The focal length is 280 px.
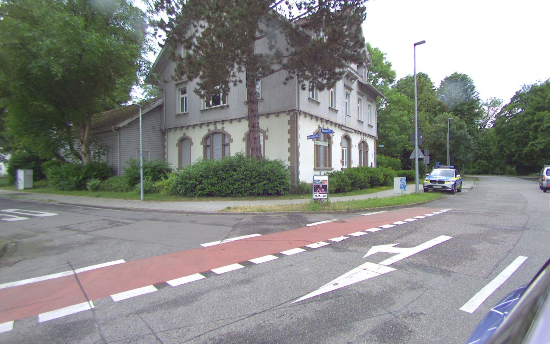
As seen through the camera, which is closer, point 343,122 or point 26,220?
point 26,220

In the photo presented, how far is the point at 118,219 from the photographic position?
935 centimetres

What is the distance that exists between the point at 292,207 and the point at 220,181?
184 inches

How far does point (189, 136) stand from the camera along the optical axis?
867 inches

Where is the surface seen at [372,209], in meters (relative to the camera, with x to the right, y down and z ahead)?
(3.92, 1.53, 11.02)

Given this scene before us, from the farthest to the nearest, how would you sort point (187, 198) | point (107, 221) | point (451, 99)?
point (451, 99)
point (187, 198)
point (107, 221)

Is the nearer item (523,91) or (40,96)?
(40,96)

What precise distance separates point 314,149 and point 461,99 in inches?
1991

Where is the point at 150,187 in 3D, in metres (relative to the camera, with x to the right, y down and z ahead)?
(-6.69, 0.98, 15.74)

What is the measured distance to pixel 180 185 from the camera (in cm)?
1392

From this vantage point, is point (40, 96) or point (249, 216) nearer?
point (249, 216)

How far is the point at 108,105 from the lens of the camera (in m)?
35.3

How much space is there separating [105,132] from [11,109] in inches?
225

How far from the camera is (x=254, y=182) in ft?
46.1

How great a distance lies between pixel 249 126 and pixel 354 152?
12.8 m

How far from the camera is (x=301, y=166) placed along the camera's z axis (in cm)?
1705

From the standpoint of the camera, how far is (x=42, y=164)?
25134 mm

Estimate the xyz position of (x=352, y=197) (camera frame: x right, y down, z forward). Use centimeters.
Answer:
(401, 139, 1404)

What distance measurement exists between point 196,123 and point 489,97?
6773 cm

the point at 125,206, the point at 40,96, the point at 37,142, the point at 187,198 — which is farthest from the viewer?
the point at 37,142

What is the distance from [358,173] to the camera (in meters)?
18.1

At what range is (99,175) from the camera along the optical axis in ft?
66.1

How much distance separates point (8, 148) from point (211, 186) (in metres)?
34.6
